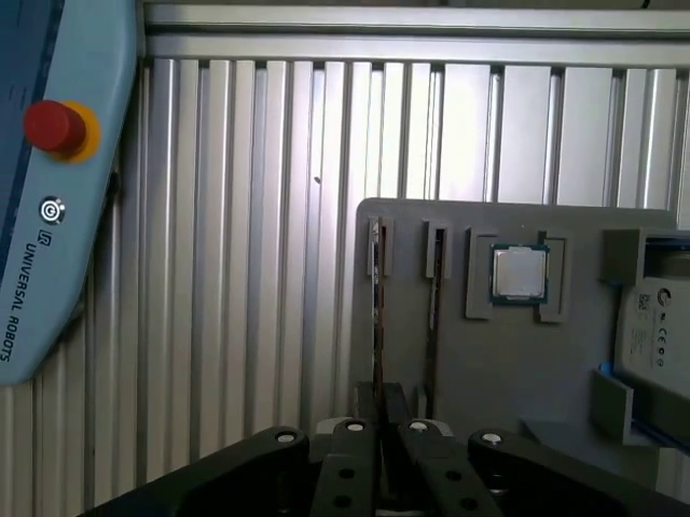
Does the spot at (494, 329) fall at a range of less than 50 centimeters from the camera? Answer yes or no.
Yes.
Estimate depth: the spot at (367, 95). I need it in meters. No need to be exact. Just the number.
0.28
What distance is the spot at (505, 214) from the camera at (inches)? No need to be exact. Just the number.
11
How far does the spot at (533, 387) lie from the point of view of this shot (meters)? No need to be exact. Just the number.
0.28
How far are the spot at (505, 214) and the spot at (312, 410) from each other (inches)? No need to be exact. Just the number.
7
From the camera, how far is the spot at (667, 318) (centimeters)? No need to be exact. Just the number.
23
